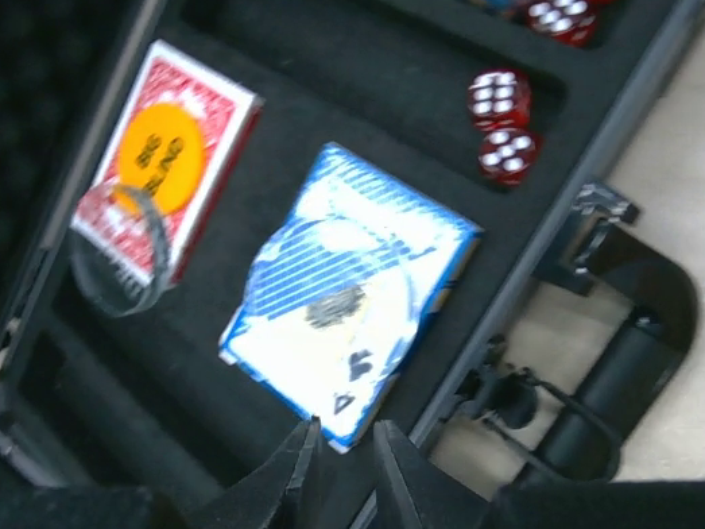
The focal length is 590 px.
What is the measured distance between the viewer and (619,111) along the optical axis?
181 millimetres

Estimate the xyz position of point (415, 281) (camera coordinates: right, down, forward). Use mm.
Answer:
(21, 6, 196)

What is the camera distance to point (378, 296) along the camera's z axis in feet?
0.65

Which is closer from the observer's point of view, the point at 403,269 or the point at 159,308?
the point at 403,269

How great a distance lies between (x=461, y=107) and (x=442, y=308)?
7.8cm

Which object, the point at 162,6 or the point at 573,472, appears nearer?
the point at 573,472

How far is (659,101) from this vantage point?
0.22 m

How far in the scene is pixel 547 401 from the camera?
234 mm

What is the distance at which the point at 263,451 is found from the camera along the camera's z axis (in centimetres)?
25.5

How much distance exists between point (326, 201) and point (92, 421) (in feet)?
0.61

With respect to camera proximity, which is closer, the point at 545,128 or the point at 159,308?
the point at 545,128

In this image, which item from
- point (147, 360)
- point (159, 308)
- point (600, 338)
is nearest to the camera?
point (600, 338)

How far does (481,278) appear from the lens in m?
0.20

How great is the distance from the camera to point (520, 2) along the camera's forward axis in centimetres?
19.5

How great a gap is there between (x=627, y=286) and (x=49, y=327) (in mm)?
267

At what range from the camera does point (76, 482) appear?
0.28m

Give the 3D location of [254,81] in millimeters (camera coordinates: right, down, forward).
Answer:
(-40, -74, 241)

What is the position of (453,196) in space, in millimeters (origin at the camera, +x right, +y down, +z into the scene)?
(35, -23, 201)

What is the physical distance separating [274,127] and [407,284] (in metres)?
0.09

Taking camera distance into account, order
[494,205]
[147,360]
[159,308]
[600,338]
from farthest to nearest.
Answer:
[147,360] → [159,308] → [600,338] → [494,205]

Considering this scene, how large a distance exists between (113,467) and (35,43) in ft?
0.65

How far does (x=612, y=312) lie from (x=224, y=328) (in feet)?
0.51

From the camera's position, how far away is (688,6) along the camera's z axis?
174 millimetres
